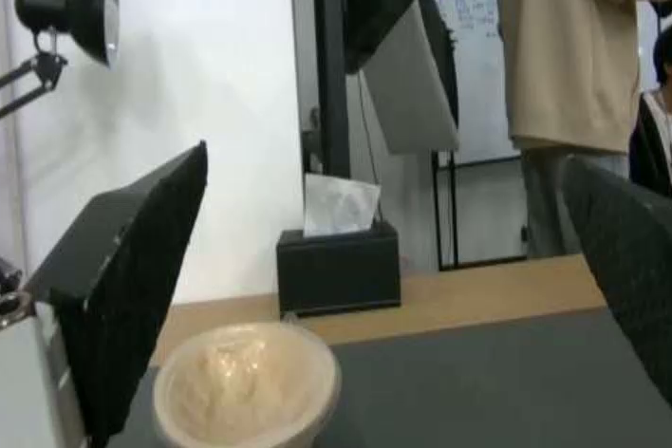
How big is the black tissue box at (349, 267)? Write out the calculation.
Real size ≈ 19.4 cm
Opposite edges: (278, 275), (399, 263)
Size in pixels = √((399 − 278)² + (275 − 263)²) = 122 px
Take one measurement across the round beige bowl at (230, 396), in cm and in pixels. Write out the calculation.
Real size ≈ 15.2 cm
Opposite edges: (154, 396), (337, 396)
Size in pixels = 337 − 154 = 183 px
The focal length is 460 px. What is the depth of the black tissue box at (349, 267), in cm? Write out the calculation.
Depth = focal length × real size / size in pixels = 460 × 19.4 / 122 = 73.1 cm
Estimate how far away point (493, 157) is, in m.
2.927
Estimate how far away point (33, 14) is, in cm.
68.0
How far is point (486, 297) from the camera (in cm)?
76.6
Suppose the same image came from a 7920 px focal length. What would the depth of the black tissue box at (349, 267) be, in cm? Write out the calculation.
Depth = focal length × real size / size in pixels = 7920 × 19.4 / 122 = 1259.4 cm
